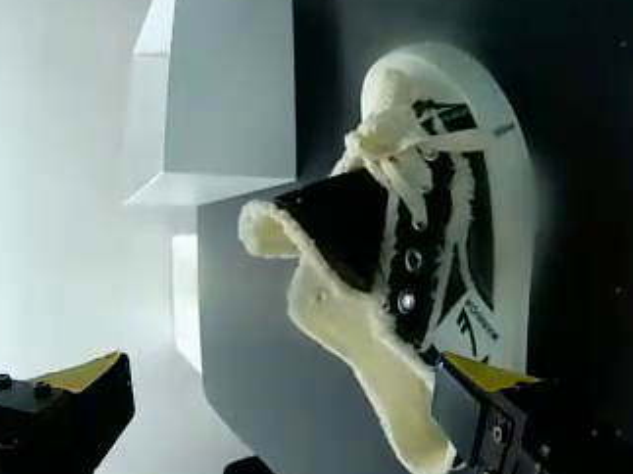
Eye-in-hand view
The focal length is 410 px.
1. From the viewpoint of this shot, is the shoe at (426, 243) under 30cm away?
yes
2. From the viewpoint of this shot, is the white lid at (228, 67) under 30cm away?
no
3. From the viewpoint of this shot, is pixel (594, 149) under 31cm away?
yes
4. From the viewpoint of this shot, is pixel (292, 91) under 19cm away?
no
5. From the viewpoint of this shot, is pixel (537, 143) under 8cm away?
no
